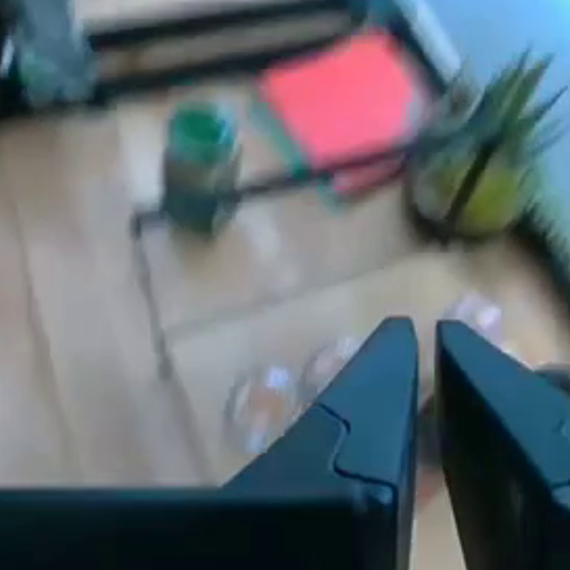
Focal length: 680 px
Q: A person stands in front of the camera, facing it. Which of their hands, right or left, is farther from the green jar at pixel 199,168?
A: Left.
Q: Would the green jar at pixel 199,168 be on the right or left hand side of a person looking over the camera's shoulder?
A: Left.
